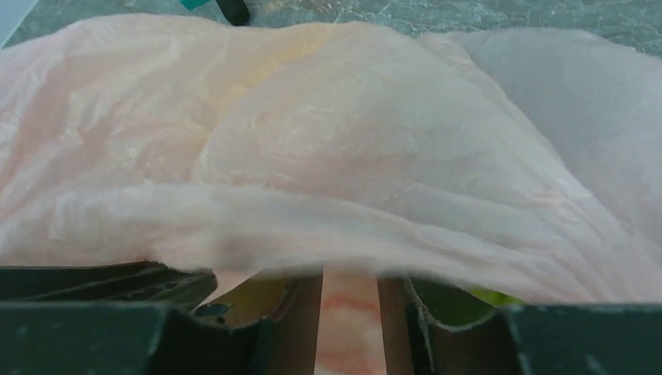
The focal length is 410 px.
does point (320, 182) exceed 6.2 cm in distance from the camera yes
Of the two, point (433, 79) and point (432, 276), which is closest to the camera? point (432, 276)
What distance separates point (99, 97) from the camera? roughly 16.0 cm
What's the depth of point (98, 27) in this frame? roughly 16.5 cm
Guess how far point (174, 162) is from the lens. roughly 15.7 cm
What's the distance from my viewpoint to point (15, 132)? roughly 15.5 cm
